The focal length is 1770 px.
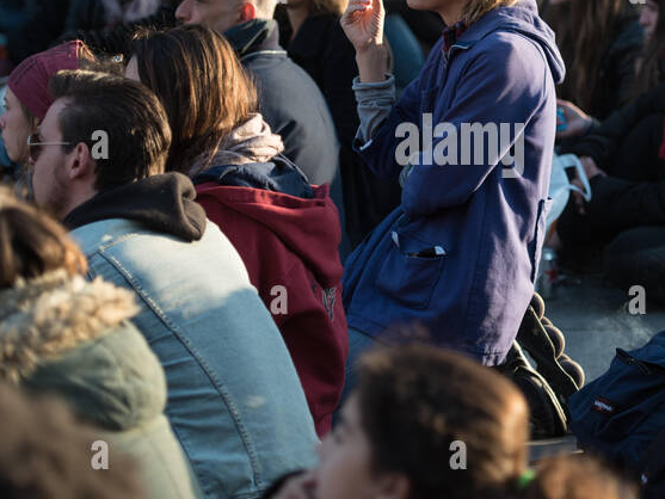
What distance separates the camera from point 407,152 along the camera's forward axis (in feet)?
16.2

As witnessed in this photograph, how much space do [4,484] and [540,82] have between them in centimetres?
286

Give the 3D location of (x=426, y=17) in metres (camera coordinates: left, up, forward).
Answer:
(-0.39, 0.97, 7.36)

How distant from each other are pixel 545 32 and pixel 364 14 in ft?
1.66

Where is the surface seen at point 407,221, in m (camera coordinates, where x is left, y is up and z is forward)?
(-0.21, 0.08, 4.85)

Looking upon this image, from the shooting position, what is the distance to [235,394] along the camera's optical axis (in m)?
3.70

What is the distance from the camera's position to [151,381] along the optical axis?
10.0 ft

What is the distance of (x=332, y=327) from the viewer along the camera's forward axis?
4452 mm

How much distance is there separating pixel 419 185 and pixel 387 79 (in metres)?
0.52

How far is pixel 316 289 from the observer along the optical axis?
14.6 feet

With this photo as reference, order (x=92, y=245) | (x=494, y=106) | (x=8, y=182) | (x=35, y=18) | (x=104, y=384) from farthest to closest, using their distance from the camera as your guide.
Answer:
(x=35, y=18)
(x=8, y=182)
(x=494, y=106)
(x=92, y=245)
(x=104, y=384)

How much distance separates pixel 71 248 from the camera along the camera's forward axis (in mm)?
3158

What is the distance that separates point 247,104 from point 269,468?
1220mm

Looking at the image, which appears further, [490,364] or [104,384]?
[490,364]

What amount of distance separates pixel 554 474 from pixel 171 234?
1.44m

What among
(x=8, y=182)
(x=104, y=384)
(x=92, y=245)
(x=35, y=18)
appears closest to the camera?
(x=104, y=384)

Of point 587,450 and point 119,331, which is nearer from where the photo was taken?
point 119,331

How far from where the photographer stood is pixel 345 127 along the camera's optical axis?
647cm

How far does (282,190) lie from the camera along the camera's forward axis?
4648 mm

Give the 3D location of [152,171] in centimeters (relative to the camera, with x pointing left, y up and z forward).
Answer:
(40, 17, 395)

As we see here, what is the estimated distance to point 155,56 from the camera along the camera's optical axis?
4406mm

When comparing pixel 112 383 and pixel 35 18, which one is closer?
pixel 112 383

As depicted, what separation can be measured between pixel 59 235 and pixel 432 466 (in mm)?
923
